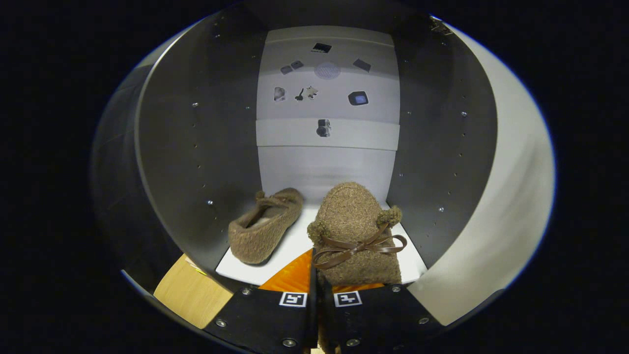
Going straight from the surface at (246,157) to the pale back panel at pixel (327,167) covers 7.4 inches.
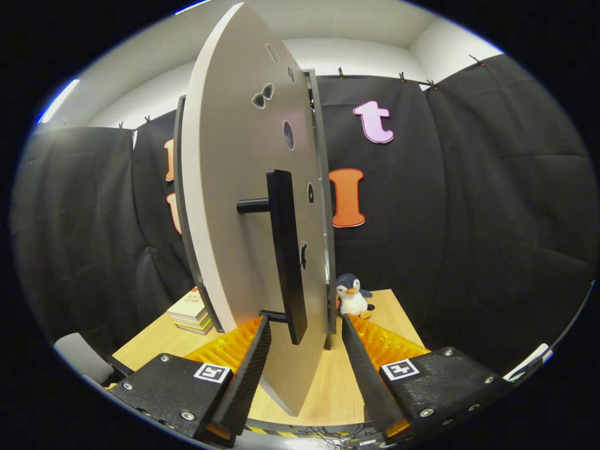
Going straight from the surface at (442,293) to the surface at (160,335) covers 54.4 inches.
